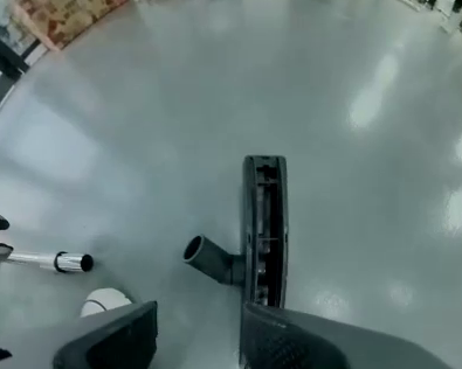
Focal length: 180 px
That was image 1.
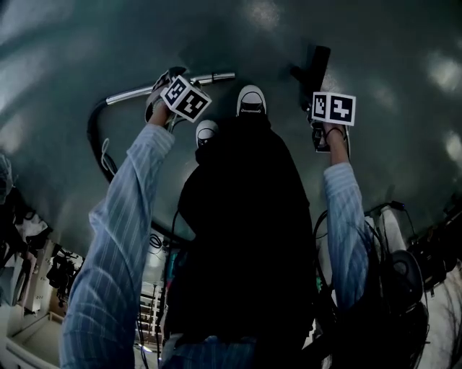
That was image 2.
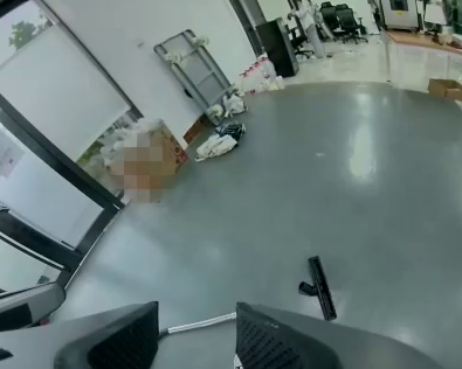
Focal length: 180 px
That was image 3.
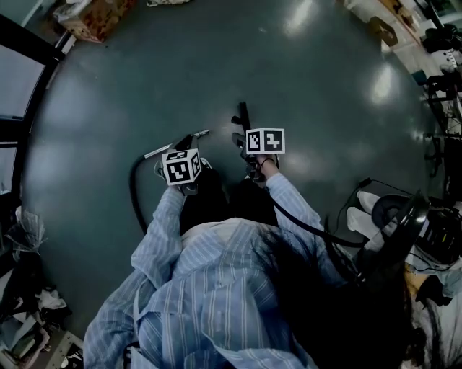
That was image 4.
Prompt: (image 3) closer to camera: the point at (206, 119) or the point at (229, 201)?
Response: The point at (229, 201)

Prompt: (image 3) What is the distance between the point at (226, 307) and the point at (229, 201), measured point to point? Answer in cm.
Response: 66.3 cm

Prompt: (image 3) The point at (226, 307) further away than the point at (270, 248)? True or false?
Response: False

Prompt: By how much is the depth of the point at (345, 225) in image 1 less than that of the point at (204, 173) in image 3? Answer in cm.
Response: 130.4 cm

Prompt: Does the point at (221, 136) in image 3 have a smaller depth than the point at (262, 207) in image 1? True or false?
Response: False

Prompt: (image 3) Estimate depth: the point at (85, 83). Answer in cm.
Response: 131.7 cm

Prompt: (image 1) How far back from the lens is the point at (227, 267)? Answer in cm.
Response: 18.9 cm

